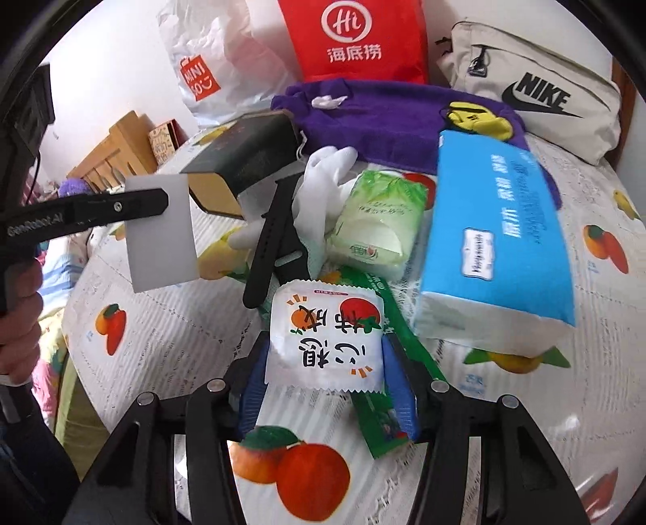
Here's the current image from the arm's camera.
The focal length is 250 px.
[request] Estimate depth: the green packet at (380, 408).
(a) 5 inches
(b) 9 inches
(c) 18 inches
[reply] a
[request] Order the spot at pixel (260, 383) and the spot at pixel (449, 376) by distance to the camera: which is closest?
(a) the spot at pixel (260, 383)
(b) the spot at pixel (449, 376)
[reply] a
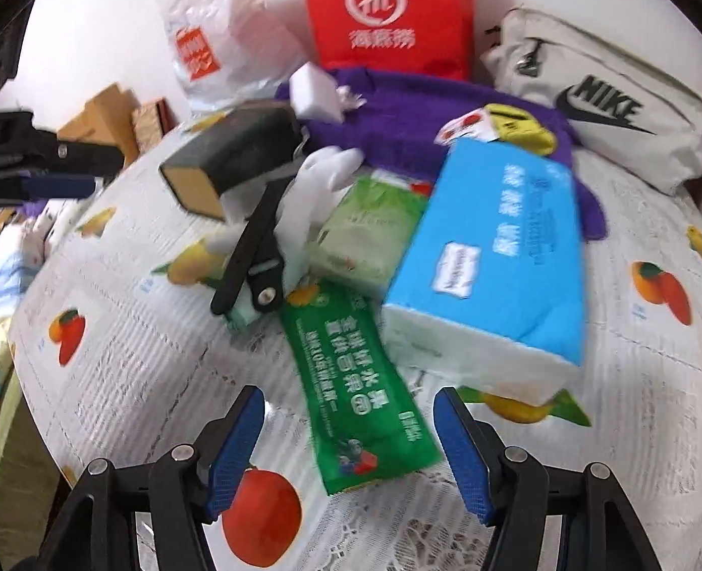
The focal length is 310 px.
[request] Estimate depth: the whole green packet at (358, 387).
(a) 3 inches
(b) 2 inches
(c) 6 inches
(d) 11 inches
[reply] c
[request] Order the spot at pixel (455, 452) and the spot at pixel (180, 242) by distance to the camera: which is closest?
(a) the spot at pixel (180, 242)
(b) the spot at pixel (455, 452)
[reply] b
